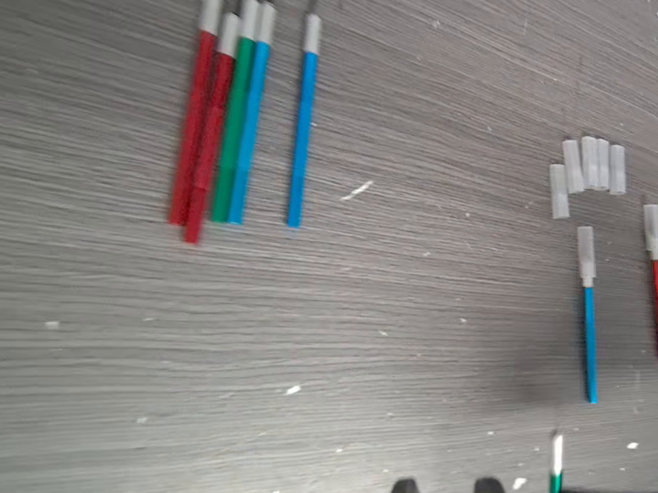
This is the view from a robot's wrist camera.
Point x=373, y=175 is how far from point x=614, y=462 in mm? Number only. 321
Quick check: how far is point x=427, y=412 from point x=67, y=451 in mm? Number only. 191
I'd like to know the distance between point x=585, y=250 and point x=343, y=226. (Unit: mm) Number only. 210
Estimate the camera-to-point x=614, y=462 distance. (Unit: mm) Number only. 353
